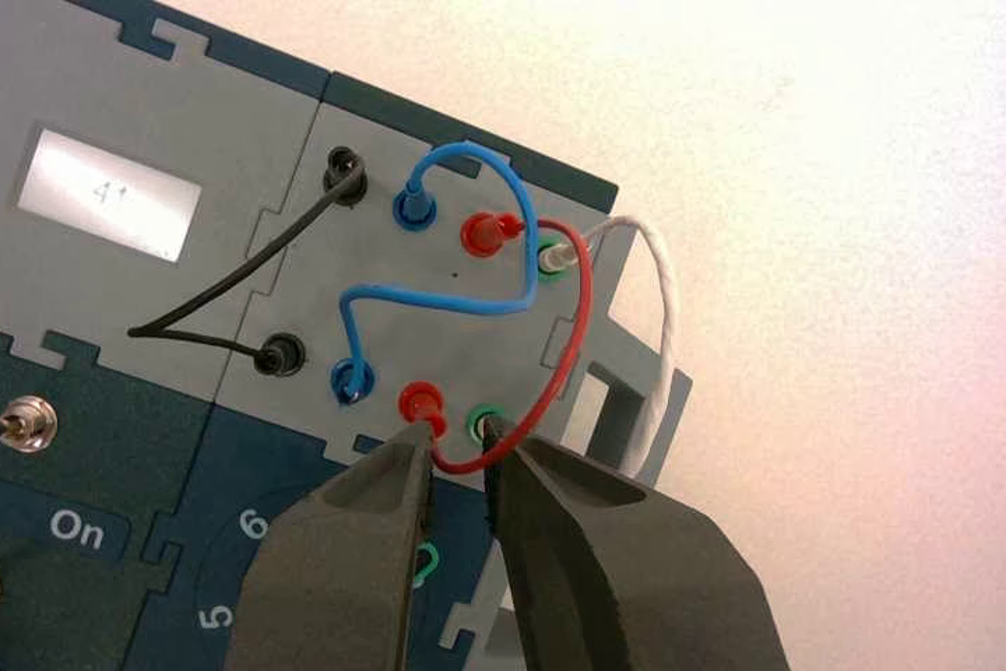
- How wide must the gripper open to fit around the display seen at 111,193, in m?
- Roughly 0.025 m.
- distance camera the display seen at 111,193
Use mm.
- 184 mm.
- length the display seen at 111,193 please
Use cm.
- Roughly 5.2 cm at its longest.
